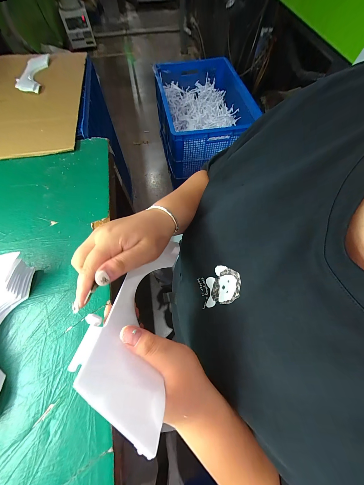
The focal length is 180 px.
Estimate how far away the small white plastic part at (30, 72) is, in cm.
68.2
